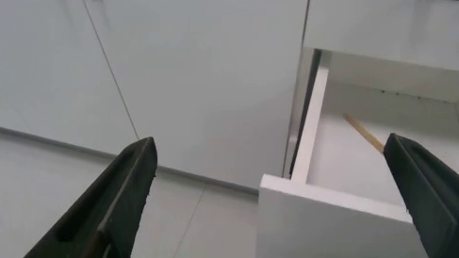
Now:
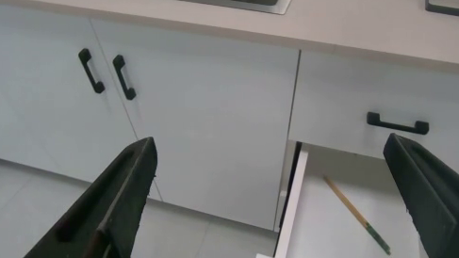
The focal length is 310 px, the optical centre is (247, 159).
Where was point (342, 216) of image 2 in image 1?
[372, 159]
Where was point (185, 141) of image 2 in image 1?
[168, 64]
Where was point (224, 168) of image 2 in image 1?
[219, 103]
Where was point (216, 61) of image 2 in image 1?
out of view
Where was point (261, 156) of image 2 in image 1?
[267, 79]
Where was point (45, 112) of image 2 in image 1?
out of view
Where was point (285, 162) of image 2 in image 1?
[297, 86]
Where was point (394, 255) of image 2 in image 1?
hidden
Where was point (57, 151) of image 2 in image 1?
[20, 97]
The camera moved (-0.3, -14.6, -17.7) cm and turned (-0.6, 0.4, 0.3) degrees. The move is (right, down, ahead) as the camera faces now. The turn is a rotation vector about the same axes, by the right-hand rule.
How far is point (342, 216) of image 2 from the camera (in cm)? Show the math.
Match in image 1: (372, 159)
Lens distortion: small
Corrected for the turn = (372, 159) rotated by (0.6, -0.4, -0.3) degrees = (369, 155)
Shift in y = 155 − 216 = -61 px
Pixels from centre = 155 − 159 = -4 px
Depth = (focal length × move down − pixels from centre × move ahead) ÷ shift = (310 × (-14.6) − (-4) × (-17.7)) ÷ (-61) = (-4526 − 70.8) ÷ (-61) = -4596.8 ÷ (-61) = 75.4 cm
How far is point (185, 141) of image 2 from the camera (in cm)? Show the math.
Match in image 1: (168, 64)
Lens distortion: small
Corrected for the turn = (168, 64) rotated by (0.6, -0.4, -0.3) degrees = (165, 61)
Shift in y = 61 − 141 = -80 px
Pixels from centre = 61 − 159 = -98 px
Depth = (focal length × move down − pixels from centre × move ahead) ÷ shift = (310 × (-14.6) − (-98) × (-17.7)) ÷ (-80) = (-4526 − 1734.6) ÷ (-80) = -6260.6 ÷ (-80) = 78.3 cm
